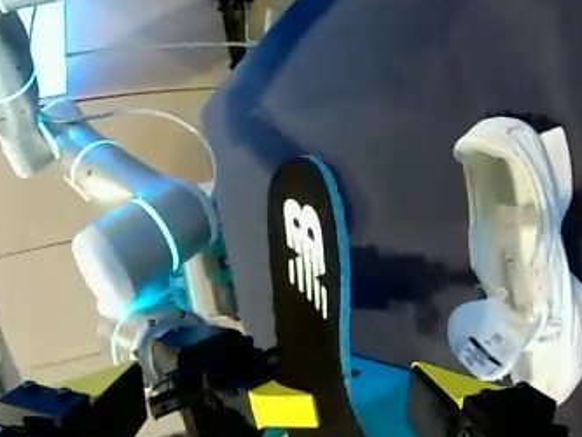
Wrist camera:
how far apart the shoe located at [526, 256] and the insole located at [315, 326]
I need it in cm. 19.6 centimetres
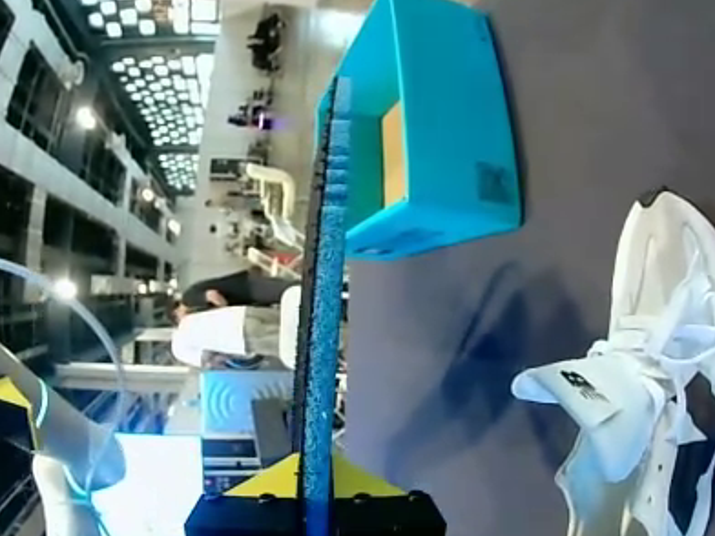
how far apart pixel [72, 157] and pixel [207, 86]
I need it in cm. 287.0 centimetres
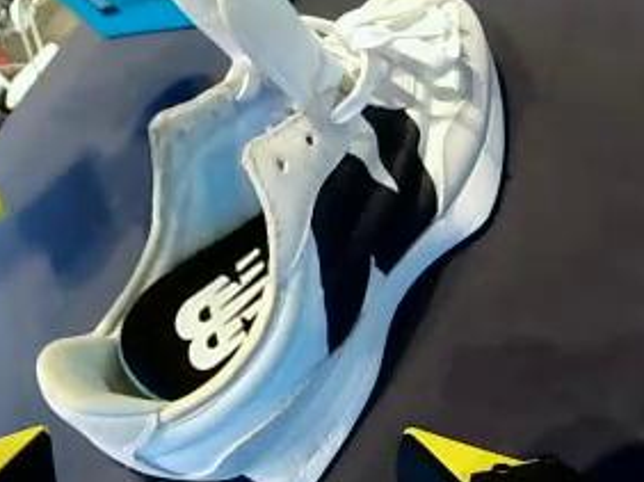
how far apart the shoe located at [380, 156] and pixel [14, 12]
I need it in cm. 260.2 centimetres
